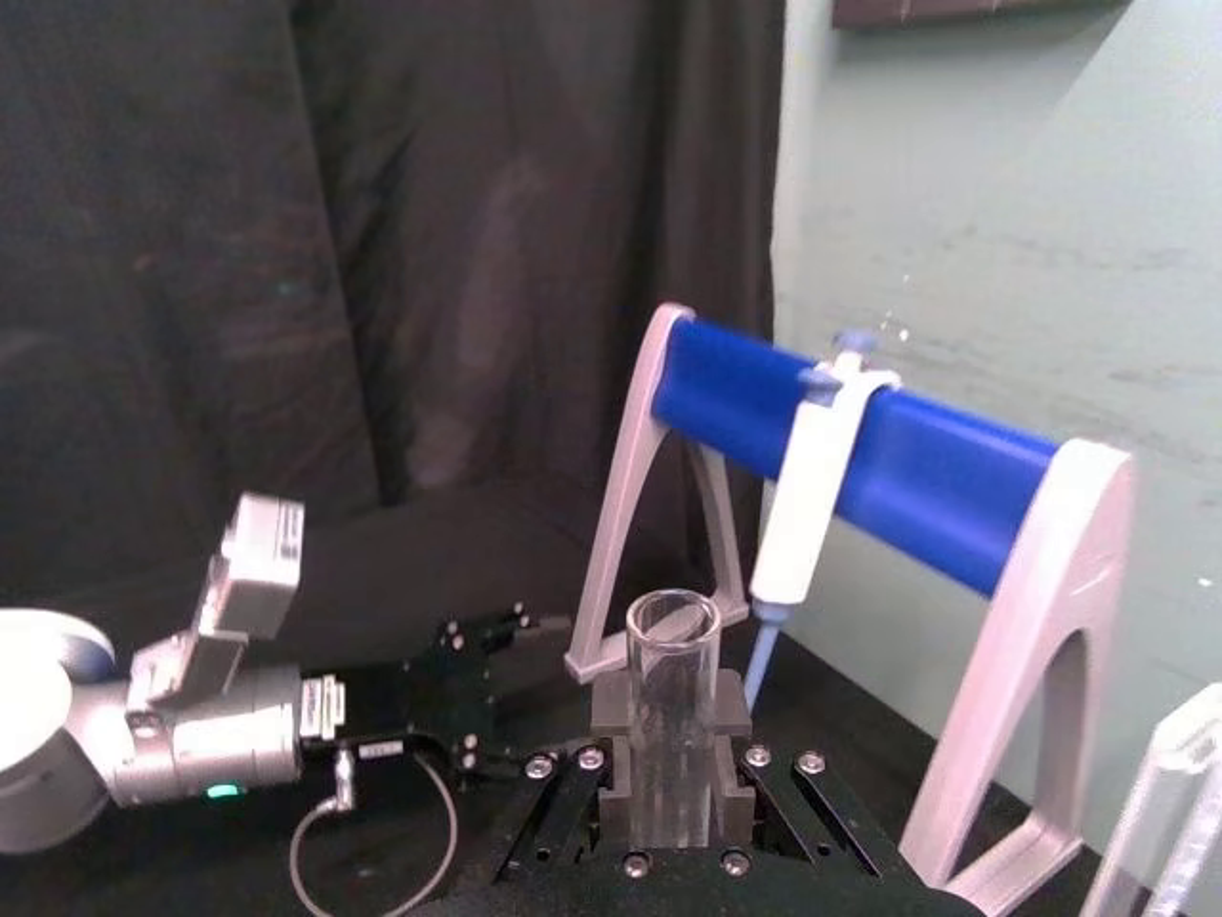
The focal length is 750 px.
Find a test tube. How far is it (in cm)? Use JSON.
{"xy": [673, 621], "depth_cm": 14.6}
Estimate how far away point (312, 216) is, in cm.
67.0
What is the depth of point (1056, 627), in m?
0.300
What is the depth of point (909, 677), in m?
0.900
